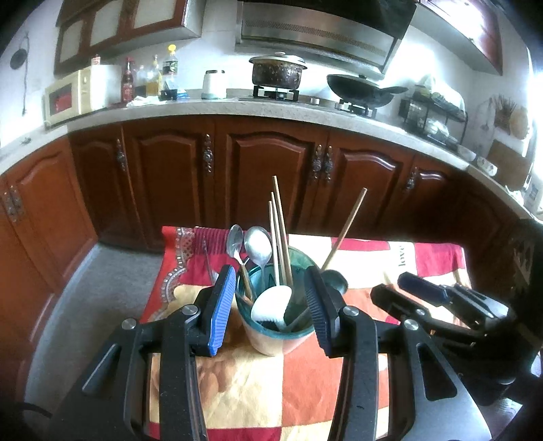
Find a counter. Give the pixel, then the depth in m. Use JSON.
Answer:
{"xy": [203, 108], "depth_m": 0.605}

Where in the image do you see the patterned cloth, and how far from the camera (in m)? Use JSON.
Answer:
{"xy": [373, 250], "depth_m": 0.443}

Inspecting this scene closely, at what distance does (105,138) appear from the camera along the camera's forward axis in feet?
2.100

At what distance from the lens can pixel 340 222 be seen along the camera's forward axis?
89.4 centimetres

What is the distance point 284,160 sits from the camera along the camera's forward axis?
737mm

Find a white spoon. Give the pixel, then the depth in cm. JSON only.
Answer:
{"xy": [271, 302], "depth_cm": 21.4}

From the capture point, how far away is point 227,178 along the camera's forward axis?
78.0 centimetres

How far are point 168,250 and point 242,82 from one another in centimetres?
104.9

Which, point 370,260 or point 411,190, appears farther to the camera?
point 411,190

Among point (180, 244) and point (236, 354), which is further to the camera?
point (180, 244)

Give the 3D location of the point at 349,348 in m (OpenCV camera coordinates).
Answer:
(0.029, 0.046, 0.061)

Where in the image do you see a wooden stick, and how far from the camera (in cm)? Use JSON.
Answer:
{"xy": [345, 227], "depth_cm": 24.0}

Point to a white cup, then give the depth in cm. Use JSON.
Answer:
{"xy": [268, 343], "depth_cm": 23.2}

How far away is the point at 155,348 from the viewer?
0.207ft

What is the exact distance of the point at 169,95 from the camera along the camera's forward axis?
0.742 m

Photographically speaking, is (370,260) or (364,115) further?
(364,115)

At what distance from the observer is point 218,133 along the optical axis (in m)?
0.674

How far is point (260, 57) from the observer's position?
65.5 centimetres

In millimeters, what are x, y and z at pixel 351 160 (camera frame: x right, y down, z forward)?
(315, -232, 728)

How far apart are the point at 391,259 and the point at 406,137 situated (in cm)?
51.8

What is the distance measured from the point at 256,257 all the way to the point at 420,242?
1118 millimetres

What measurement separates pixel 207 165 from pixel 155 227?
44.9cm
